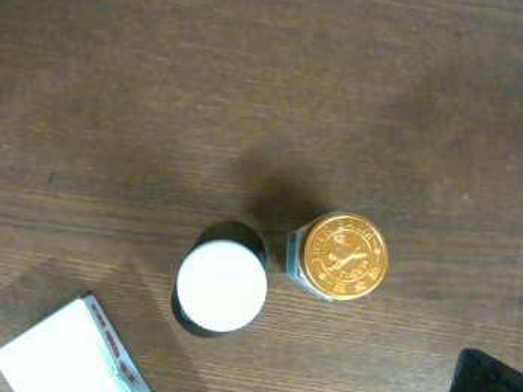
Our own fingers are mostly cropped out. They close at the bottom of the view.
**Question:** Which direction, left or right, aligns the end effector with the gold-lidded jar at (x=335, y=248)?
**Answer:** right

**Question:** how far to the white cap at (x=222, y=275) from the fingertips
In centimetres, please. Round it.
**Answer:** about 7 centimetres

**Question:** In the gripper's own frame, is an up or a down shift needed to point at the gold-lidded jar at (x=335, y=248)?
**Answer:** down

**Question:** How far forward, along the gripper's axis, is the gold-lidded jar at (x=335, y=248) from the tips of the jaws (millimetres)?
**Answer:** about 120 millimetres

